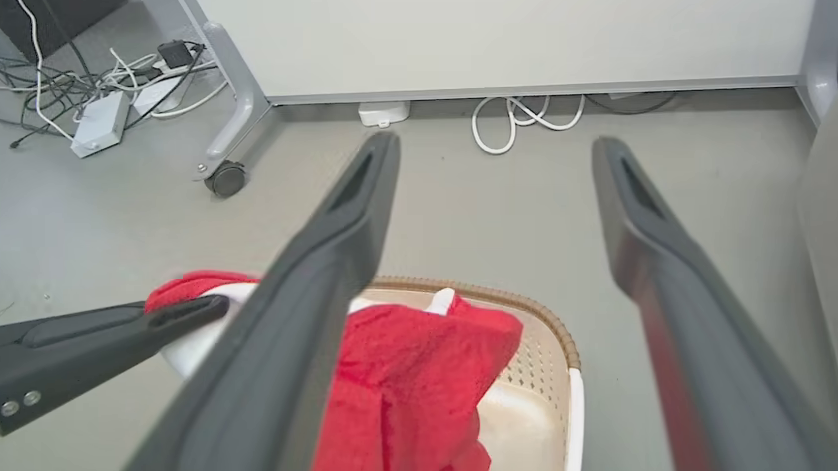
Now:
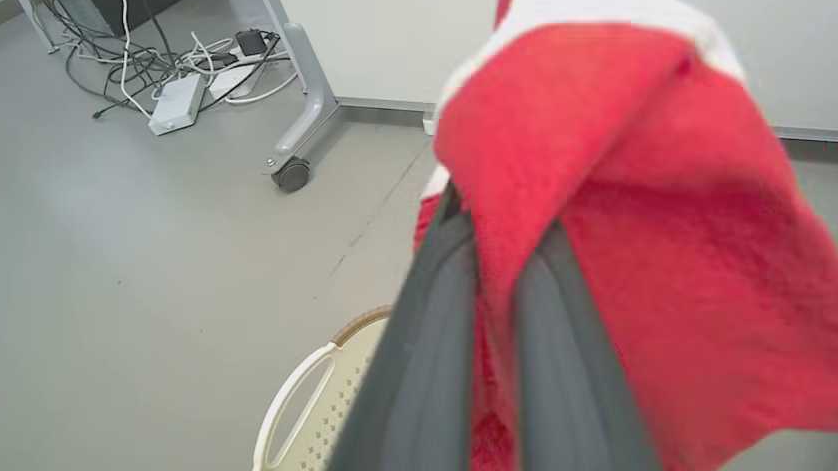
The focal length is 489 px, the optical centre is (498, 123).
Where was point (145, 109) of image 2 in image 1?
[67, 132]
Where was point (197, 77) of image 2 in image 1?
[120, 95]
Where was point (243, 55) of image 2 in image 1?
[168, 68]
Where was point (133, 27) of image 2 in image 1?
[49, 52]
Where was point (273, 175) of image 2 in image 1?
[205, 180]
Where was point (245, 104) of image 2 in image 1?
[174, 117]
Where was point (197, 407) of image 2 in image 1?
[142, 418]
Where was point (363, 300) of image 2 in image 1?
hidden
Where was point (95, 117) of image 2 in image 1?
[13, 147]
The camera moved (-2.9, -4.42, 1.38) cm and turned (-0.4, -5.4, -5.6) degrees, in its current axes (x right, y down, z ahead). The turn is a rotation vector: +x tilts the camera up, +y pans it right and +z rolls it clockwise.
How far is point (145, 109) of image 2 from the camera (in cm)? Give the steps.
Match in image 1: (67, 132)
Lens distortion: too large to triangulate
Estimated depth: about 121.7 cm
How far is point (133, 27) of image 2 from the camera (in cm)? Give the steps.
Match in image 1: (49, 52)
Lens distortion: too large to triangulate
Estimated depth: about 168.5 cm
